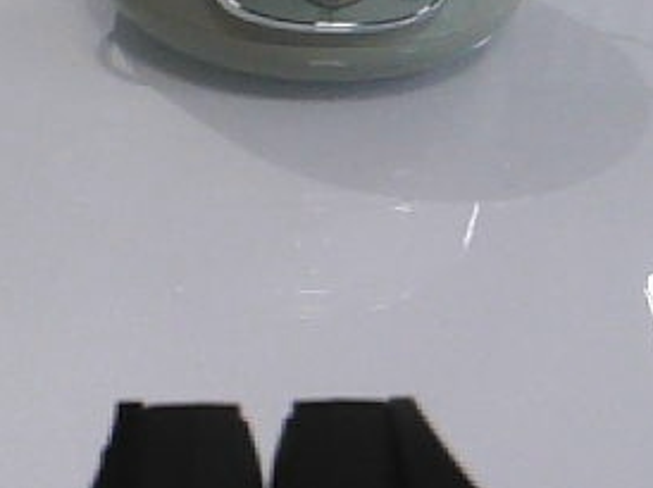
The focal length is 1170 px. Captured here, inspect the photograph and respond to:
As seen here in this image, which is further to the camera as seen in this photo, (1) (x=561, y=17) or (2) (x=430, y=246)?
(1) (x=561, y=17)

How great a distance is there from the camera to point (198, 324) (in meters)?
0.456

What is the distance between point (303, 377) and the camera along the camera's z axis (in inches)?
17.18

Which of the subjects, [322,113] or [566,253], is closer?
[566,253]

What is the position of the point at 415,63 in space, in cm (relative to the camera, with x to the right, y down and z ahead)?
(4.5, -9.2, 59.4)

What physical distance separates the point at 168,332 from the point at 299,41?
180 millimetres

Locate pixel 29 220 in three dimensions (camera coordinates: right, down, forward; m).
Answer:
(-0.129, -0.010, 0.504)

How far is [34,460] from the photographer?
39.8 centimetres

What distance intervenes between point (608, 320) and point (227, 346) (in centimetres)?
15.3

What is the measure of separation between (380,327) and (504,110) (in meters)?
0.196

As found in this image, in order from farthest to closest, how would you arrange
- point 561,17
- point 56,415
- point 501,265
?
point 561,17
point 501,265
point 56,415

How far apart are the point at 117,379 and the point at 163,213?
0.106 metres

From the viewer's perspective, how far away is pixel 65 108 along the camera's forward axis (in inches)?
22.87

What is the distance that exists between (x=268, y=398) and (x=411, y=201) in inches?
5.79

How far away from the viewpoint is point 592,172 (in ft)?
1.873

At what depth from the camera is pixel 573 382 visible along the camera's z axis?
1.470 feet

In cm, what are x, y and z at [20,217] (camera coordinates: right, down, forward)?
(-13.3, -1.1, 50.5)

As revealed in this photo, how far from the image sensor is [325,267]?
1.608 ft

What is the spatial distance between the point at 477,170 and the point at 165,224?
155 mm

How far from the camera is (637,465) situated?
41.7 cm

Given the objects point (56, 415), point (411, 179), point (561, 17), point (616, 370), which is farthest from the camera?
point (561, 17)

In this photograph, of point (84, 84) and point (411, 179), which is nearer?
point (411, 179)

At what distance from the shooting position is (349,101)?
0.610 m
